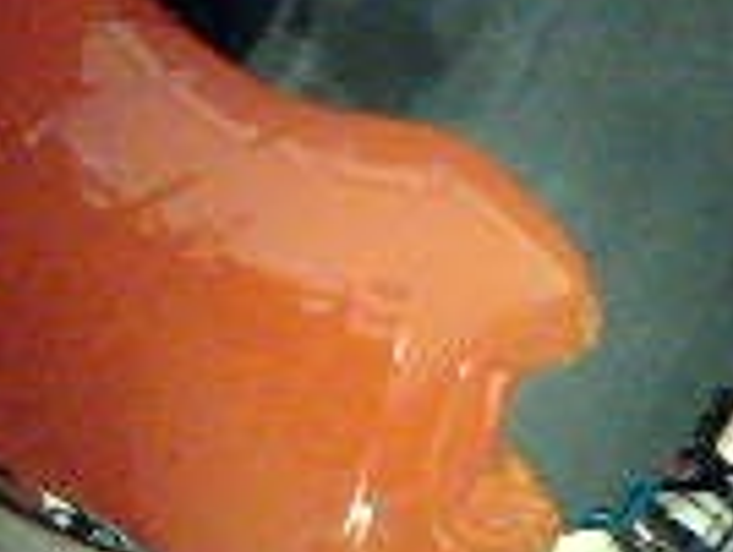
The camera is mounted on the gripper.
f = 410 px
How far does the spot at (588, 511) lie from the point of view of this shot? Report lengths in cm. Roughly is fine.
42 centimeters

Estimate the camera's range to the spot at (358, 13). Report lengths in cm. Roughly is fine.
30 centimeters

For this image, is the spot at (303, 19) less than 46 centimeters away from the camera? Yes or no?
yes

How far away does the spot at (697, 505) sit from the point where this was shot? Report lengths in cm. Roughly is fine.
122 centimeters

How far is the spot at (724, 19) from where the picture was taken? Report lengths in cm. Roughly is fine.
26 centimeters

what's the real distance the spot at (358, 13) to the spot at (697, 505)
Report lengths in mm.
1925 millimeters

